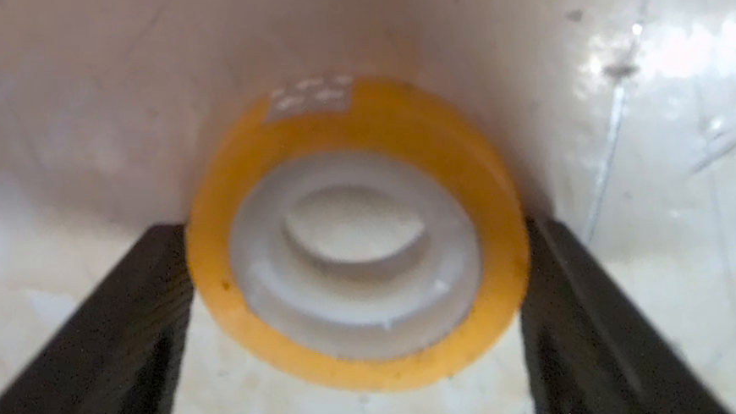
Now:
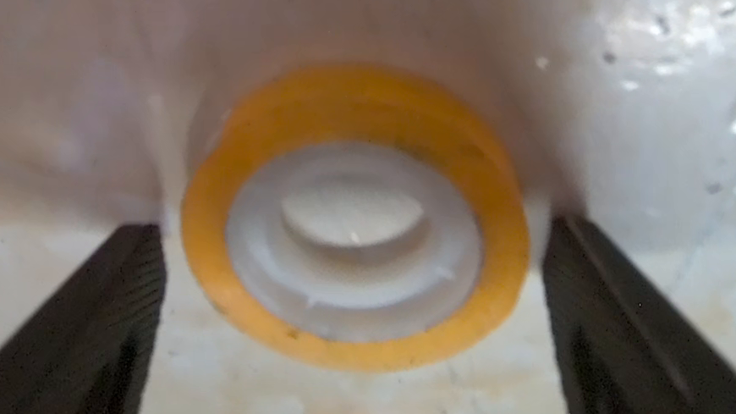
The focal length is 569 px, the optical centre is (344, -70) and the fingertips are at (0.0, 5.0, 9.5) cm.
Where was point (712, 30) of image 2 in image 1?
[523, 122]
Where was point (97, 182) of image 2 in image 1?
[8, 281]
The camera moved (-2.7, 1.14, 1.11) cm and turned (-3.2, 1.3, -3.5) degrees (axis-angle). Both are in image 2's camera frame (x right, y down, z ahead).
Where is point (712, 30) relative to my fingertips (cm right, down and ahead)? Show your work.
In image 1: (523, 122)
Lens distortion: small
Without the rotation = (523, 122) rotated by (3.2, -1.3, 3.5) degrees = (495, 96)
Shift in x = 495 − 712 = -217 px
Pixels from centre = 495 − 344 = 151 px
Depth = (focal length × move right − pixels from centre × move ahead) ÷ shift = (569 × (-2.7) − 151 × 1.11) ÷ (-217) = (-1536.3 − 167.61) ÷ (-217) = -1703.91 ÷ (-217) = 7.9 cm
Right of the camera = (x − centre x) × depth ÷ focal length = (712 − 344) × 7.9 ÷ 569 = 5.1 cm
Down from the camera = (y − centre y) × depth ÷ focal length = (30 − (-70)) × 7.9 ÷ 569 = 1.4 cm
From the fingertips = (right, down, depth) − fingertips = (5.1, 1.4, 7.9) − (0.0, 5.0, 9.5) = (5.1, -3.6, -1.6) cm
Between the fingers? no
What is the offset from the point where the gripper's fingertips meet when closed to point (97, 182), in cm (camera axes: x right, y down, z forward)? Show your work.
In image 1: (8, 281)
Lens distortion: small
Without the rotation = (8, 281) rotated by (3.2, -1.3, 3.5) degrees = (-18, 222)
Shift in x = -18 − 97 = -115 px
Pixels from centre = -18 − 344 = -362 px
Depth = (focal length × move right − pixels from centre × move ahead) ÷ shift = (569 × (-2.7) − (-362) × 1.11) ÷ (-115) = (-1536.3 − (-401.82)) ÷ (-115) = -1134.48 ÷ (-115) = 9.9 cm
Right of the camera ≈ -4.3 cm
Down from the camera ≈ 4.1 cm
From the fingertips = (right, down, depth) − fingertips = (-4.3, 4.1, 9.9) − (0.0, 5.0, 9.5) = (-4.3, -0.9, 0.4) cm
Between the fingers? maybe
